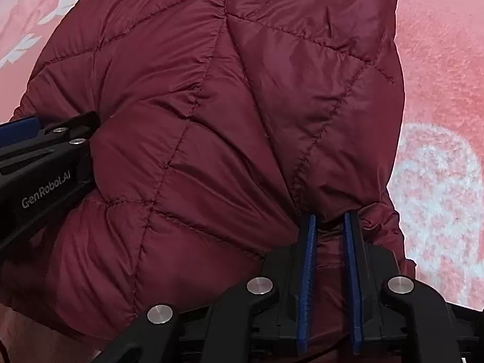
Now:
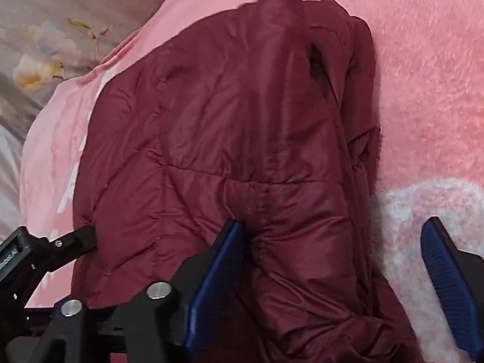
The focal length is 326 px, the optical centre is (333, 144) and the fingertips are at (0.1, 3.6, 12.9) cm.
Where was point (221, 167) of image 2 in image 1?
[297, 29]
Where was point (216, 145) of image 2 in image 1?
[295, 12]
